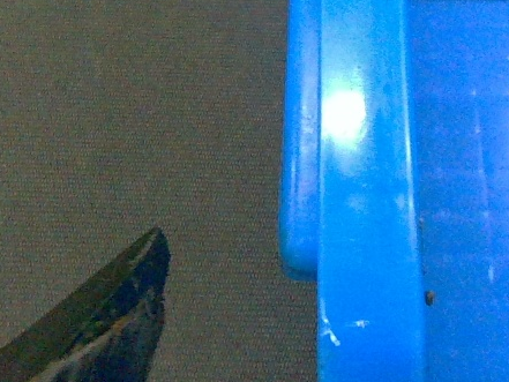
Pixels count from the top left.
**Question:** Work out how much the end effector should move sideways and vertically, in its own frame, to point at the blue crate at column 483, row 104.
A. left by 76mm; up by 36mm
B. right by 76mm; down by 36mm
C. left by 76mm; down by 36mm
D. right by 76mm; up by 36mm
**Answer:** B

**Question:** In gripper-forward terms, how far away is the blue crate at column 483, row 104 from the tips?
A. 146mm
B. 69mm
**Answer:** A

